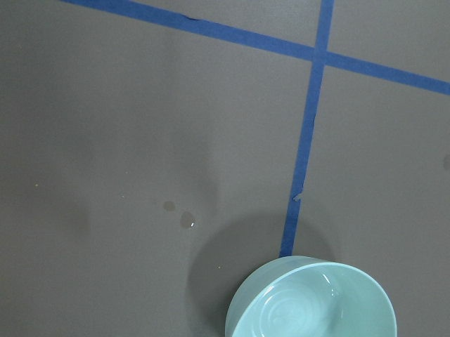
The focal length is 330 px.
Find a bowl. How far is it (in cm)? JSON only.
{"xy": [296, 296], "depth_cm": 24.2}
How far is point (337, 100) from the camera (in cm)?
24.0
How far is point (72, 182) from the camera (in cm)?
20.4
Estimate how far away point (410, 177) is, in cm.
26.1
